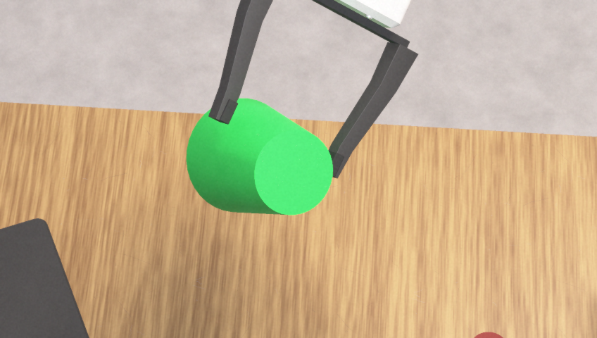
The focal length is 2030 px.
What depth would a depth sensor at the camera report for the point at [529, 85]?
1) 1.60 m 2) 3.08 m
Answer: 2
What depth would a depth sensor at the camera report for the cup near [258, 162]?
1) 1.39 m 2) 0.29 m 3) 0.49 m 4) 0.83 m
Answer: 1
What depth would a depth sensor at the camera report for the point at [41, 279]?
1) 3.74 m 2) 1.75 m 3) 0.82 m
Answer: 2
